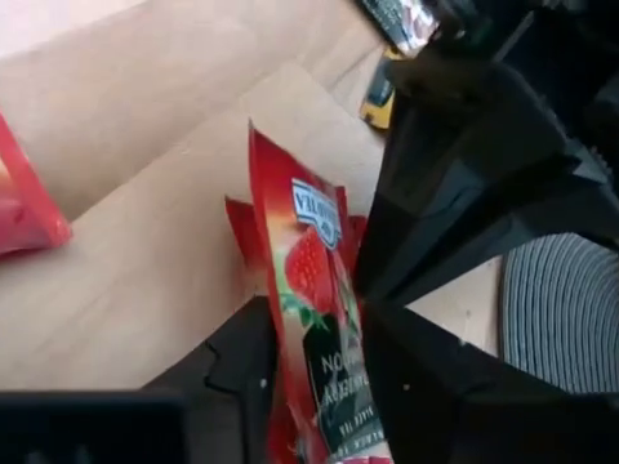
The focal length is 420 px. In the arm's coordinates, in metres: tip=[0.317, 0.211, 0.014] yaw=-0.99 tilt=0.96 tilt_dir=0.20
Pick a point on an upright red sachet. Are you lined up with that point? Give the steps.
Upright red sachet: pixel (315, 309)
Where the gripper would land if it went straight down: (306, 310)
Gap right in the picture ≈ 0.005 m
Gap up in the picture ≈ 0.002 m
Picture right, in the arm's axes = (cos(yaw), sin(yaw)) = (cos(-0.99), sin(-0.99)) = (0.549, -0.836)
Picture up, in the arm's axes = (-sin(yaw), cos(yaw)) = (0.836, 0.549)
Move = gap right * picture right + gap up * picture up = 0.005 * (0.549, -0.836) + 0.002 * (0.836, 0.549) = (0.004, -0.003) m
Target = tip + move = (0.317, 0.211) + (0.004, -0.003) = (0.321, 0.208) m
Length of the move = sqrt(0.004^2 + (-0.003)^2) = 0.005 m
Lined up (within 0.02 m)? 0.005 < 0.02, so yes
